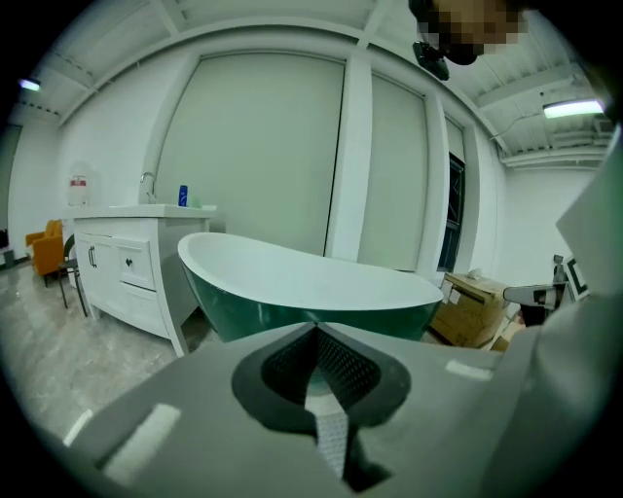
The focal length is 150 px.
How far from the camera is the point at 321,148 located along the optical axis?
97.7 centimetres

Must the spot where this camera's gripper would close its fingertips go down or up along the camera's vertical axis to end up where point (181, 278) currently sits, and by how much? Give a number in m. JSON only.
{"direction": "down", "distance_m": 0.093}

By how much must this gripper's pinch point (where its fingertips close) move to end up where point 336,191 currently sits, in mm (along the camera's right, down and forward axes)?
(155, -468, 875)

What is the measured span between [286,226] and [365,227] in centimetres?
60.8

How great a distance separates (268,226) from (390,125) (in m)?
1.39

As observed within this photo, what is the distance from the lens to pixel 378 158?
1032mm

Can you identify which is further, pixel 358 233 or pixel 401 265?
pixel 401 265

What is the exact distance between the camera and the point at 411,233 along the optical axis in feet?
3.91

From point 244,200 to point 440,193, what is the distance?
1616 millimetres

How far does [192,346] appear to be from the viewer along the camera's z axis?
0.62 metres

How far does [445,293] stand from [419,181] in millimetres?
1008

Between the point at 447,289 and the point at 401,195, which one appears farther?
the point at 401,195

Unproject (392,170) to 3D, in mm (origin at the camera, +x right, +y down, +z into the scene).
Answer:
(675, -673, 1068)

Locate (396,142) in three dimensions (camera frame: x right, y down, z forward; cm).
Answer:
(74.0, -95.5, 102.6)

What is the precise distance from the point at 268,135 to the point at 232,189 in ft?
1.57

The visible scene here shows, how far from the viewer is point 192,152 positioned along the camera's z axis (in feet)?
2.66

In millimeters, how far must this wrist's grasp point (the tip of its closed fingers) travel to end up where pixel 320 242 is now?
1007

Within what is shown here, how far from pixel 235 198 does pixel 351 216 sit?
0.83 meters

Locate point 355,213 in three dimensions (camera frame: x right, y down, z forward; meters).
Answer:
(0.293, -0.250, 0.970)

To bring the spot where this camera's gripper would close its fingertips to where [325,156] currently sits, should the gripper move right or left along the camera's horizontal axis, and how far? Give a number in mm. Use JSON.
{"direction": "right", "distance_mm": 86}

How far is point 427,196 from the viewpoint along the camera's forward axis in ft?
3.71

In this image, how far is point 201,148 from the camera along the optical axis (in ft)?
2.69

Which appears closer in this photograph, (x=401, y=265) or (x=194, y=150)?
(x=194, y=150)

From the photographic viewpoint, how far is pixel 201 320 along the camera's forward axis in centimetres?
85.1

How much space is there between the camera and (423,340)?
89.2cm
